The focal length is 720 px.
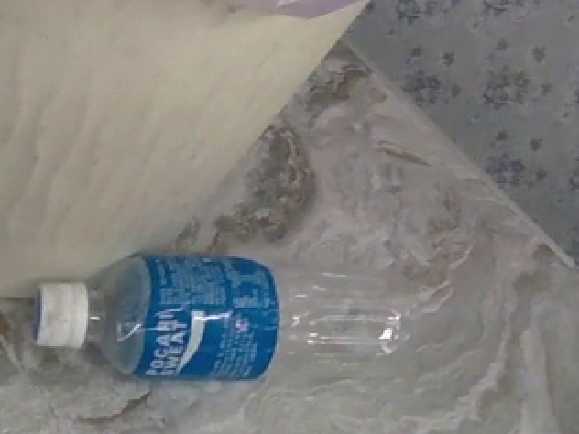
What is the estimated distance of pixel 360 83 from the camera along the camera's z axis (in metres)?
0.613

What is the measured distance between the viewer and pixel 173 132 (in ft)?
0.890

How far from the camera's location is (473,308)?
20.75 inches

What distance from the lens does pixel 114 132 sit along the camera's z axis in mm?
261

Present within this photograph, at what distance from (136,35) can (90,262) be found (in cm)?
17.0

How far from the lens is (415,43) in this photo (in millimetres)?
692

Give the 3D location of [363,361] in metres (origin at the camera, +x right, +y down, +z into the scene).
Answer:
(0.048, 0.092, 0.455)

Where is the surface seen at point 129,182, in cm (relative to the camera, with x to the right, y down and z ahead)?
(-6.4, -1.4, 29.8)

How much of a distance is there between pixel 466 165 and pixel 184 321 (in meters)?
0.355

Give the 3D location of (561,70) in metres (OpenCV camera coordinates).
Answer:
(0.240, -0.130, 0.621)

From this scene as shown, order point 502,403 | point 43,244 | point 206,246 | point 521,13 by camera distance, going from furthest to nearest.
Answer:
point 521,13
point 502,403
point 206,246
point 43,244

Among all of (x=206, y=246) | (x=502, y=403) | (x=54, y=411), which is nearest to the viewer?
(x=54, y=411)

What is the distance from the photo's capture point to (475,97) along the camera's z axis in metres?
0.681

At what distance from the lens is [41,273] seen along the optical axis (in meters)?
0.358

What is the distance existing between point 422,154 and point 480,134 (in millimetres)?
125

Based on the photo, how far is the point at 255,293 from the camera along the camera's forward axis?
0.368 meters

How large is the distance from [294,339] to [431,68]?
1.184 ft

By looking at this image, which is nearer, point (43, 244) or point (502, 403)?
point (43, 244)

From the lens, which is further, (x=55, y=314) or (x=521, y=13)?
(x=521, y=13)

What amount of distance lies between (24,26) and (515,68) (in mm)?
521

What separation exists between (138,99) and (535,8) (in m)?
0.469

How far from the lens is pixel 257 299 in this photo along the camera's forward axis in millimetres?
367

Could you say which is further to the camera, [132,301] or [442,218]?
[442,218]
